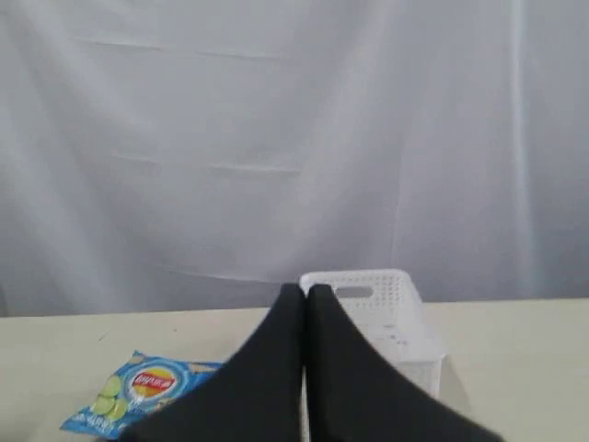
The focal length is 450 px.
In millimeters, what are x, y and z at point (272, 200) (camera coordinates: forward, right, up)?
(1017, -47, 3)

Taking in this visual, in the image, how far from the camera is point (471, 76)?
872 millimetres

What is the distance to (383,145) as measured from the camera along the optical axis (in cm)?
93.2

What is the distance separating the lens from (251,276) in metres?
1.088

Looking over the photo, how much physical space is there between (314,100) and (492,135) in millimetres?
361

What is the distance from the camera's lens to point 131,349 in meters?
0.656

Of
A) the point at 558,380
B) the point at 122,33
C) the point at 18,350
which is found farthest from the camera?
the point at 122,33

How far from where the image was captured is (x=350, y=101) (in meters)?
0.915

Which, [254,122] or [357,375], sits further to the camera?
[254,122]

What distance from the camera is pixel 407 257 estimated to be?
994 millimetres

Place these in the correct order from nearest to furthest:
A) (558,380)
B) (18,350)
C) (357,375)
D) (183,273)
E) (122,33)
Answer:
1. (357,375)
2. (558,380)
3. (18,350)
4. (122,33)
5. (183,273)

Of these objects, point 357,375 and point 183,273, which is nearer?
point 357,375

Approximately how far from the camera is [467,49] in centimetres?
85.7

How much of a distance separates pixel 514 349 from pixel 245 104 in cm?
65.2

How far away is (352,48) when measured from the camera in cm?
89.0

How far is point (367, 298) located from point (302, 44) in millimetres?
515

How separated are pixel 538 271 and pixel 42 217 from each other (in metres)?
1.079

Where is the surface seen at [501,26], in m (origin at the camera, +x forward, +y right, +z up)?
(0.839, 0.380, 0.321)

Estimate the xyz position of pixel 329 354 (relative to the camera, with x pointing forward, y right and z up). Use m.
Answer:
(0.081, 0.006, -0.027)

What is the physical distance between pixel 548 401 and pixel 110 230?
88.7 centimetres

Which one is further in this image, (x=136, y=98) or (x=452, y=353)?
(x=136, y=98)

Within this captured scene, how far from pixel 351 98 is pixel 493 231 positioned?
0.412 m

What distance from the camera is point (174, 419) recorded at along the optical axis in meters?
0.058
